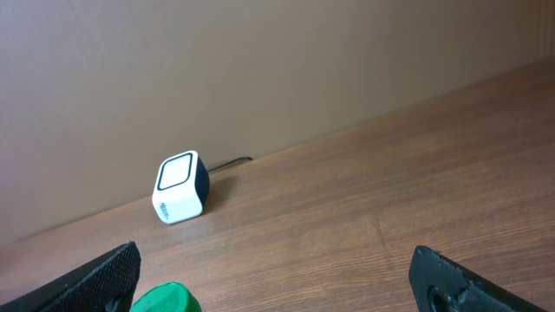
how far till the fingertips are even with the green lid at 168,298 It's 9.1 cm.
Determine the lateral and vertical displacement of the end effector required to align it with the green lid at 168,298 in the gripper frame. Go 9.0 cm to the left and 13.6 cm down.
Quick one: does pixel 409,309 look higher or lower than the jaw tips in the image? In the image, pixel 409,309 appears lower than the jaw tips.
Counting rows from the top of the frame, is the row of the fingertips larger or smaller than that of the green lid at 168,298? The row number is smaller for the fingertips.
